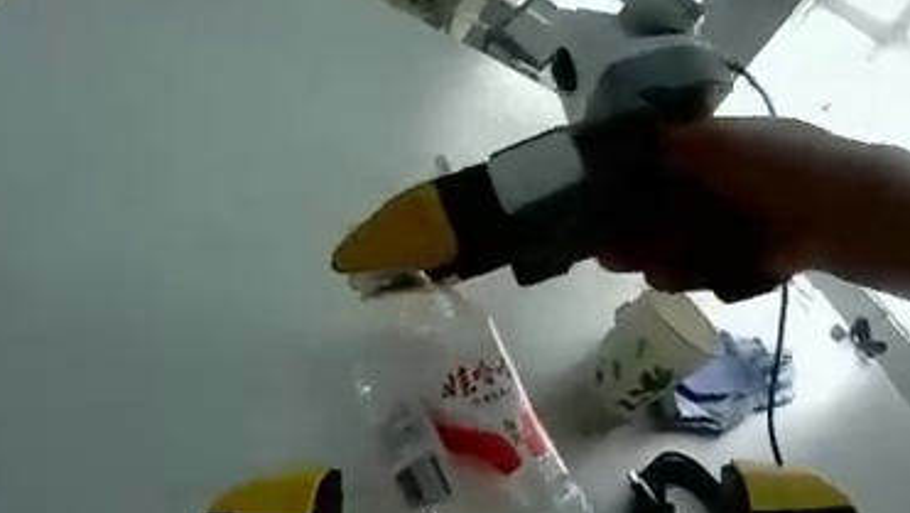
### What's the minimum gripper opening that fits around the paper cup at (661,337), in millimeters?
59 mm

